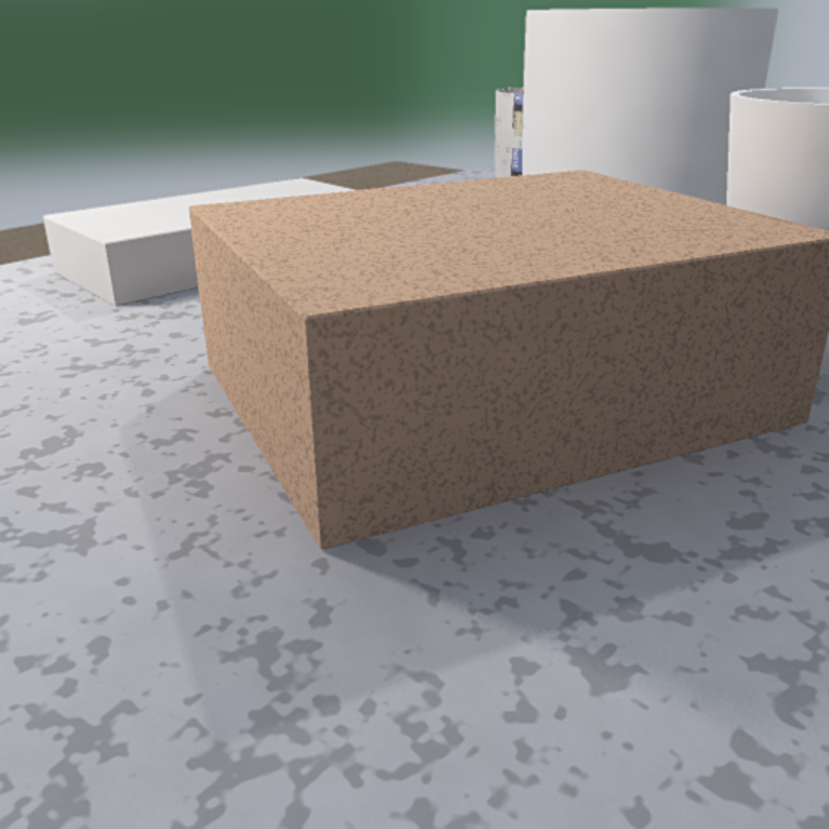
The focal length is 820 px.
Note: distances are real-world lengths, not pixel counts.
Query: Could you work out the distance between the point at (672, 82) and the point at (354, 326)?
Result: About 15.3 inches.
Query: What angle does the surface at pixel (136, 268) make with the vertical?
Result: About 0°.
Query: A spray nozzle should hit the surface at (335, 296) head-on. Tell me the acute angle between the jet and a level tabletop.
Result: About 90°.
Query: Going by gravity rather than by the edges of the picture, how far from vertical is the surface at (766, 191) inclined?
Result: About 7°.
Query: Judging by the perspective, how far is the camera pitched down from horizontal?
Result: About 26°.
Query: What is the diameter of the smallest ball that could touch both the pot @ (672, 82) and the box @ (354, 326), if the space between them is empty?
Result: About 5.4 inches.
